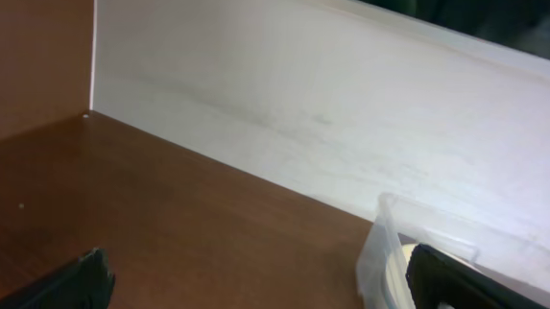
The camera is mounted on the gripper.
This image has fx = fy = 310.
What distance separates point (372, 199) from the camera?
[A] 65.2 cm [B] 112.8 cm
[A]
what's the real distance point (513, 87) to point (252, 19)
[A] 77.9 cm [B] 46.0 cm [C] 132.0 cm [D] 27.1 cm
[B]
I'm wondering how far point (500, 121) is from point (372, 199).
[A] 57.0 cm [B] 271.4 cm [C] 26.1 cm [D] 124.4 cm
[C]
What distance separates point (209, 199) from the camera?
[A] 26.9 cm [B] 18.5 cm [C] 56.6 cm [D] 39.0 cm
[C]
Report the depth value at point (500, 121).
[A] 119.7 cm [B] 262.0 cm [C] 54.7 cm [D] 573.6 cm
[C]
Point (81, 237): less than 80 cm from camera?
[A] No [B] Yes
[B]
